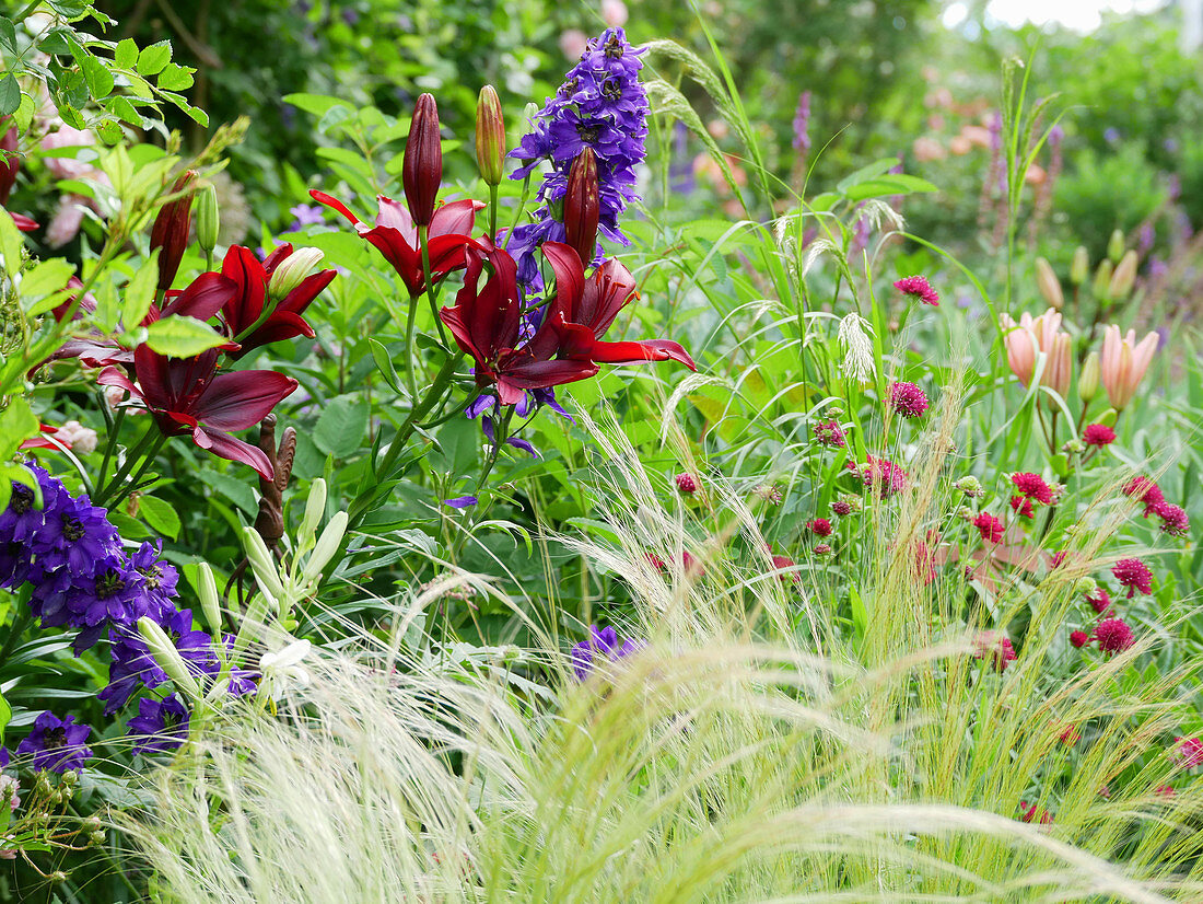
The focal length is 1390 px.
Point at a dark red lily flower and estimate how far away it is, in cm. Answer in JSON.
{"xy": [205, 401], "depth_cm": 90.4}
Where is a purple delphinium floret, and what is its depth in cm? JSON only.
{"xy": [57, 744], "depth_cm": 96.4}
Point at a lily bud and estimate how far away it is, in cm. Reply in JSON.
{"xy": [422, 161], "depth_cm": 92.4}
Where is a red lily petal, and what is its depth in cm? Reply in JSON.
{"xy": [241, 398], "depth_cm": 90.9}
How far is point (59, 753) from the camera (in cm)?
95.3
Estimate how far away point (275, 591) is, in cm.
90.1
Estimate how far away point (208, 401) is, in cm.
90.5
